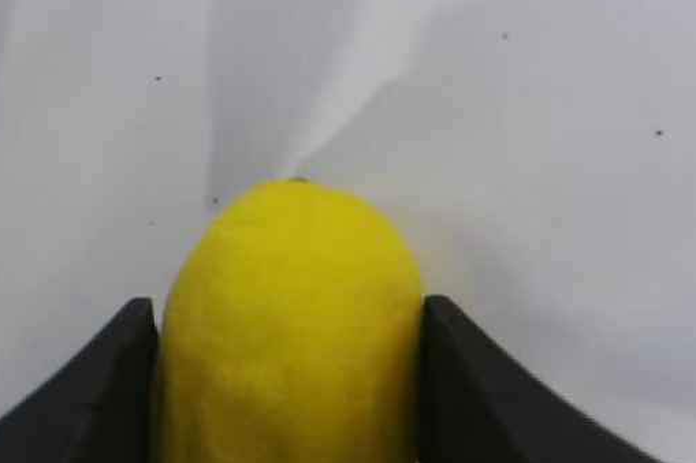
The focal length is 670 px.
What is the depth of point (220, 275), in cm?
10.5
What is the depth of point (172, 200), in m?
0.154
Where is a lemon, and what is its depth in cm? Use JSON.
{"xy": [285, 366], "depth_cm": 9.7}
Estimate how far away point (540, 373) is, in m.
0.120
